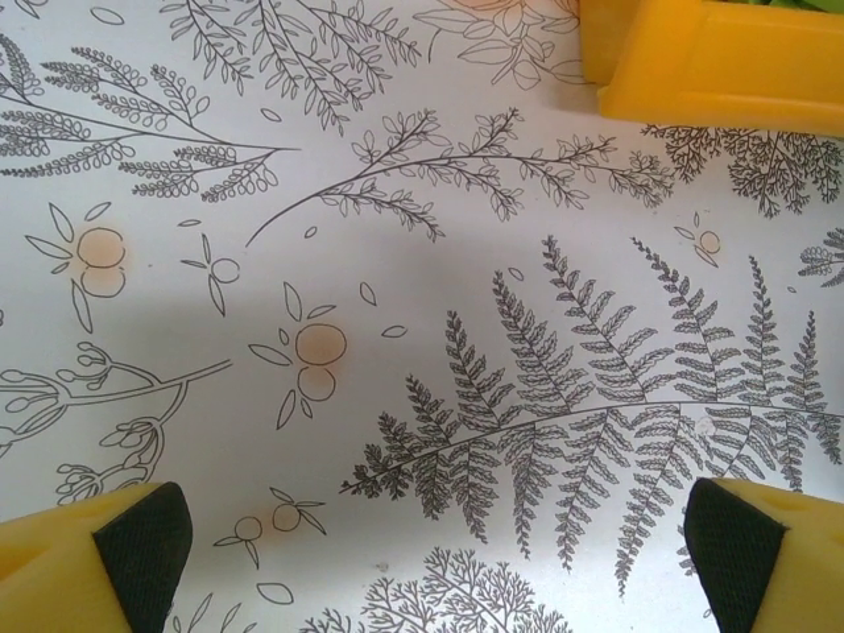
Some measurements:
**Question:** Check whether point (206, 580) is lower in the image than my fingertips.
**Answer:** yep

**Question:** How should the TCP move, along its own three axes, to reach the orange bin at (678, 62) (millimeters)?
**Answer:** right: 59 millimeters / up: 74 millimeters / forward: 68 millimeters

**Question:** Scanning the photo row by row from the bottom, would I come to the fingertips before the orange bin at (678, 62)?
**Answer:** yep

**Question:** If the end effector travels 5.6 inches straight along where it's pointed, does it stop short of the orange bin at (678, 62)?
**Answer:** nope

